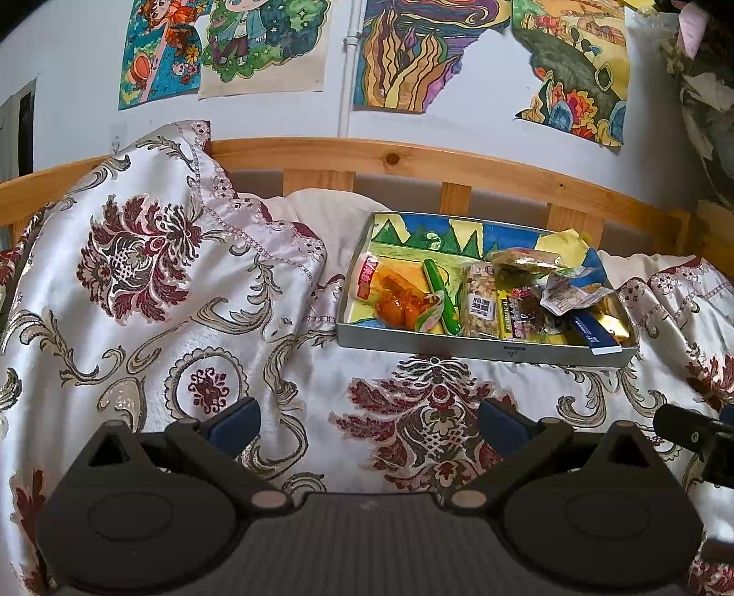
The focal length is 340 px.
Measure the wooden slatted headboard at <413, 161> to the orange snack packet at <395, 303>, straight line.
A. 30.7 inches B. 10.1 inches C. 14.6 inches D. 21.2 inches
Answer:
B.
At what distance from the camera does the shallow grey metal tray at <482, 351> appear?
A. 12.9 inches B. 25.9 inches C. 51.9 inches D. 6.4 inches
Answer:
A.
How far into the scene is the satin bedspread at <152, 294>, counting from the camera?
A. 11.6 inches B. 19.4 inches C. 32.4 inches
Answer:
A.
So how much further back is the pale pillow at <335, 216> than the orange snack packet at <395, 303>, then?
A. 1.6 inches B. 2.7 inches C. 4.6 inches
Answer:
C.
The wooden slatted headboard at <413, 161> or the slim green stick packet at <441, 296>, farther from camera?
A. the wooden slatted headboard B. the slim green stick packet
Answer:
A.
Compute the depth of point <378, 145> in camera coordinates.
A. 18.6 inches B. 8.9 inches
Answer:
A.
